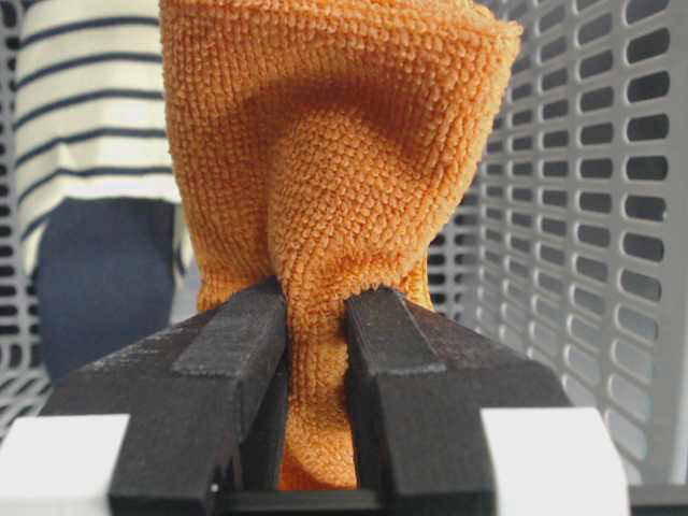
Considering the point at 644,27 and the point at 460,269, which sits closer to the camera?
the point at 644,27

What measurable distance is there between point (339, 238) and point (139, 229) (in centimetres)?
26.1

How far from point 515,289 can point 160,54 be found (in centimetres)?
25.0

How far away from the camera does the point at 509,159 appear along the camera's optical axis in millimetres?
417

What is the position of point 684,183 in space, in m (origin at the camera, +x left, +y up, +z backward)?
(-0.130, 0.026, -0.251)

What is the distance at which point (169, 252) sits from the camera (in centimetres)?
37.6

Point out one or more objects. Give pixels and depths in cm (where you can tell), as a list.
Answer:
- orange cloth [332,141]: 12.9 cm
- slotted basket walls [602,214]

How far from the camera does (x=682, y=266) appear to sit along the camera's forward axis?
25.6 centimetres

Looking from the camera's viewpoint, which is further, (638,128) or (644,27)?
(638,128)

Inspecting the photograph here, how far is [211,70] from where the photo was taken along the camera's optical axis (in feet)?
0.42

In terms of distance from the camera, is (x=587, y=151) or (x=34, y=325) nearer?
(x=587, y=151)

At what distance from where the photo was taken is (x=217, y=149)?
0.461ft

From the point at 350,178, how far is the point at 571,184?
0.24 metres

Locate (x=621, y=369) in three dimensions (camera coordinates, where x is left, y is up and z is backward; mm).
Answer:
(-127, -51, -299)

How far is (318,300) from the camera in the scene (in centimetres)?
13.2

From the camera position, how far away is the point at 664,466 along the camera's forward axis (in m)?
0.27

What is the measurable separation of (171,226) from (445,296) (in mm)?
207

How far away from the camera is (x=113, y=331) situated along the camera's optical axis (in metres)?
0.37
